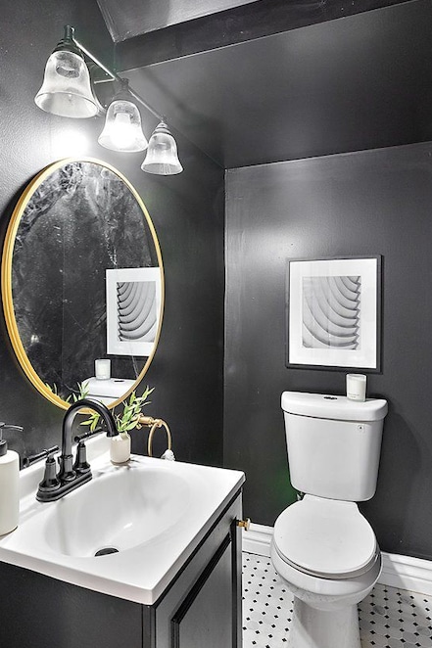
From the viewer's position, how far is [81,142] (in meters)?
1.34

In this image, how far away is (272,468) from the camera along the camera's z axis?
2.40 metres

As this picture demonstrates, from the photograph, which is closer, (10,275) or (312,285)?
(10,275)

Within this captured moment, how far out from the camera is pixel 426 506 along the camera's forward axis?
215 centimetres

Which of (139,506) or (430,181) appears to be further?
(430,181)

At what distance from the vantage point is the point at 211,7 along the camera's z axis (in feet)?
4.51

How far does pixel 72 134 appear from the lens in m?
1.29

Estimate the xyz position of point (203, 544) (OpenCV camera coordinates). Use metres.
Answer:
(-0.03, 0.48, 1.00)

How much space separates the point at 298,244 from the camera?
2331mm

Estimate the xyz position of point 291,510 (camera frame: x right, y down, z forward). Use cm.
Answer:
(30, 75, 188)

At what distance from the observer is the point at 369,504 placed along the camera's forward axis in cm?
224

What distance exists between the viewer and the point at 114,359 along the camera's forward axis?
58.0 inches

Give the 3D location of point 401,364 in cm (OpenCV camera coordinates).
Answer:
(86, 19, 217)

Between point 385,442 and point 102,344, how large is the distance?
4.88 feet

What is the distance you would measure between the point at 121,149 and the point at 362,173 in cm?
134

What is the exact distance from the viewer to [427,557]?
7.07 feet

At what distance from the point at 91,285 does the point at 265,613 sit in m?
1.59

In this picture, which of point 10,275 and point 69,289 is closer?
point 10,275

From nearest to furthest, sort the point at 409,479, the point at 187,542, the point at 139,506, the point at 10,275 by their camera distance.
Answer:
the point at 187,542 → the point at 10,275 → the point at 139,506 → the point at 409,479

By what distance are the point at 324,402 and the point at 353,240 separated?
0.80 metres

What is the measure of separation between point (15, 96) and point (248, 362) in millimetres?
1695

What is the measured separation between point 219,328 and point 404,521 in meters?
1.27

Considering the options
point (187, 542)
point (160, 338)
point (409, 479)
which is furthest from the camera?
point (409, 479)
